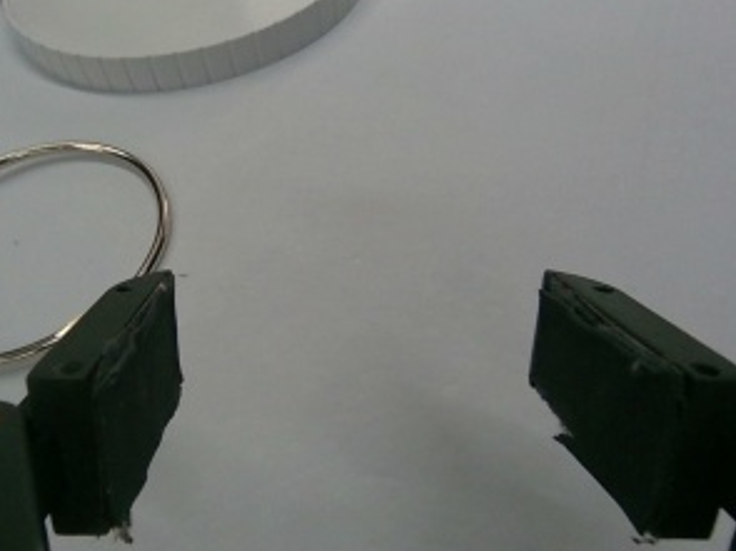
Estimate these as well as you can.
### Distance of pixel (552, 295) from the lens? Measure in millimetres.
92 mm or so.

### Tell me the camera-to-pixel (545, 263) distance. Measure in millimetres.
Approximately 159 mm.

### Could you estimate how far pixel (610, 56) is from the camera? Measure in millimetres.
Close to 210 mm.

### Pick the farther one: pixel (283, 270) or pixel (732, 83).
It's pixel (732, 83).

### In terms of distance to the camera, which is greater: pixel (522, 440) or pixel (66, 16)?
Pixel (66, 16) is deeper.

